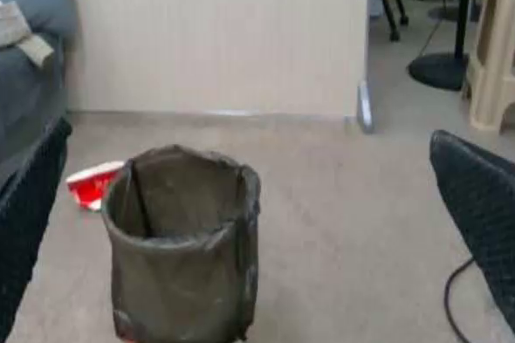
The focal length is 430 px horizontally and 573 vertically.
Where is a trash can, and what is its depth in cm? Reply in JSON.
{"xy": [181, 275], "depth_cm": 58.3}
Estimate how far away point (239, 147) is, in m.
1.470
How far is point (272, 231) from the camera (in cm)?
107.8
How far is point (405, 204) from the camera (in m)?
1.140
